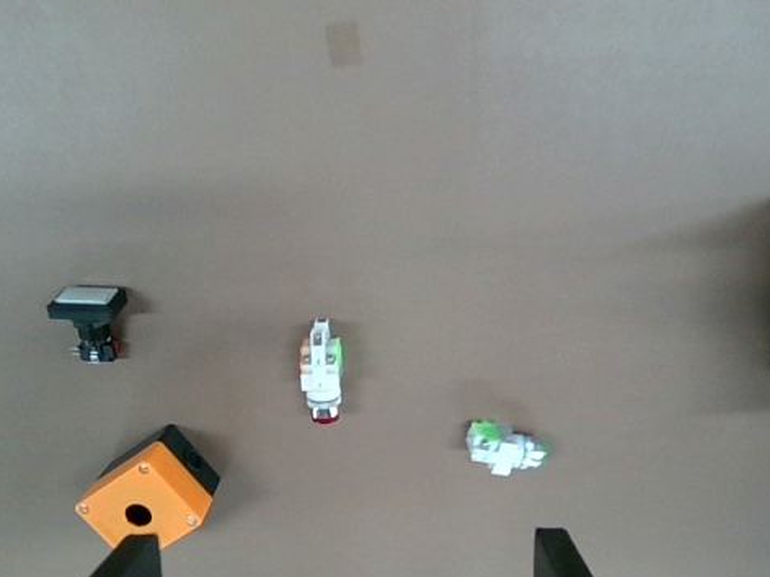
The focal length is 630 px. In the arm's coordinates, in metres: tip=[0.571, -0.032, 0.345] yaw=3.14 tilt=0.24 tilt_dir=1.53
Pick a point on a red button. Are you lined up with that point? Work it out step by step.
Red button: at (323, 382)
Going straight down, the gripper lands at: (381, 244)
Error right in the picture: about -0.047 m
Error up in the picture: about -0.101 m
Picture right, in the arm's axes = (cos(yaw), sin(yaw)) = (cos(3.14), sin(3.14)) = (-1.000, 0.002)
Picture up, in the arm's axes = (-sin(yaw), cos(yaw)) = (-0.002, -1.000)
Move = error right * picture right + error up * picture up = -0.047 * (-1.000, 0.002) + (-0.101) * (-0.002, -1.000) = (0.047, 0.101) m
Goal = tip + move = (0.571, -0.032) + (0.047, 0.101) = (0.618, 0.069) m
Distance to move = sqrt(0.047^2 + 0.101^2) = 0.111 m
Lined up (within 0.02 m)? 0.111 >= 0.02, so no
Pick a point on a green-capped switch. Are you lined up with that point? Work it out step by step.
Green-capped switch: at (504, 449)
Going straight down, the gripper lands at: (381, 244)
Error right in the picture: about 0.096 m
Error up in the picture: about -0.164 m
Picture right, in the arm's axes = (cos(yaw), sin(yaw)) = (cos(3.14), sin(3.14)) = (-1.000, 0.002)
Picture up, in the arm's axes = (-sin(yaw), cos(yaw)) = (-0.002, -1.000)
Move = error right * picture right + error up * picture up = 0.096 * (-1.000, 0.002) + (-0.164) * (-0.002, -1.000) = (-0.096, 0.164) m
Goal = tip + move = (0.571, -0.032) + (-0.096, 0.164) = (0.475, 0.132) m
Distance to move = sqrt((-0.096)^2 + 0.164^2) = 0.190 m
Lined up (within 0.02 m)? 0.190 >= 0.02, so no
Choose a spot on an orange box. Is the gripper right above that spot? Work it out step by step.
Orange box: at (150, 489)
Going straight down, the gripper lands at: (381, 244)
Error right in the picture: about -0.182 m
Error up in the picture: about -0.175 m
Picture right, in the arm's axes = (cos(yaw), sin(yaw)) = (cos(3.14), sin(3.14)) = (-1.000, 0.002)
Picture up, in the arm's axes = (-sin(yaw), cos(yaw)) = (-0.002, -1.000)
Move = error right * picture right + error up * picture up = -0.182 * (-1.000, 0.002) + (-0.175) * (-0.002, -1.000) = (0.182, 0.175) m
Goal = tip + move = (0.571, -0.032) + (0.182, 0.175) = (0.753, 0.143) m
Distance to move = sqrt(0.182^2 + 0.175^2) = 0.252 m
Lined up (within 0.02 m)? 0.252 >= 0.02, so no
